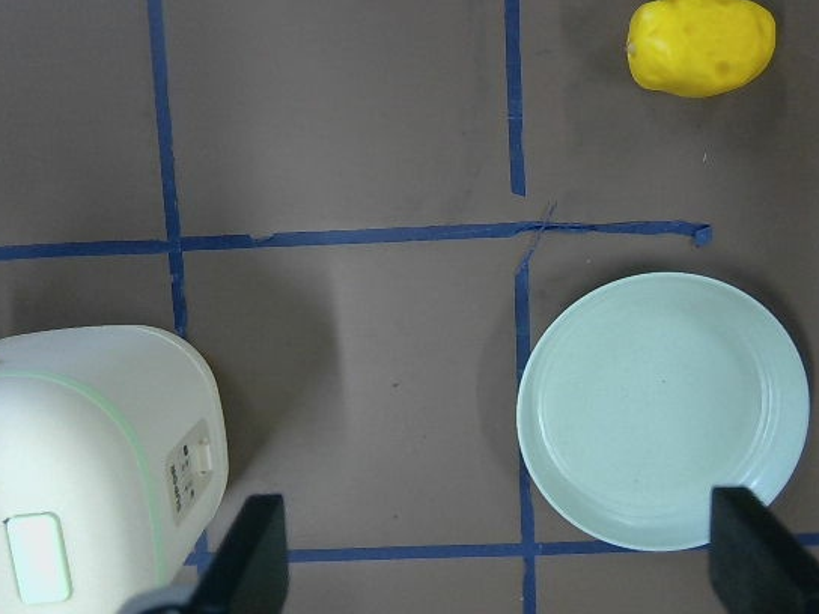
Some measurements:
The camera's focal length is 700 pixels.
Question: How far does the hand need to go straight ahead to be even with the button, in cm? A rough figure will do. Just the number.
Answer: 16

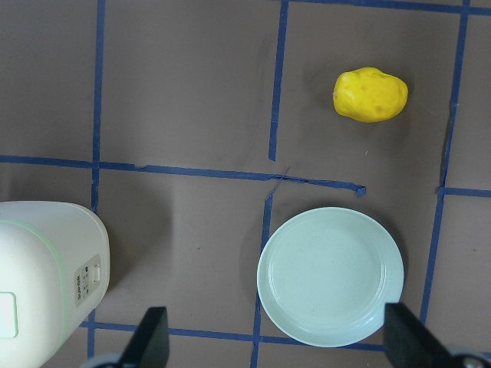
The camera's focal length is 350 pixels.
Question: How far does the hand need to go straight ahead to be even with the button at pixel x=8, y=298, in cm? A rough figure will do. Just the number.
Answer: 16

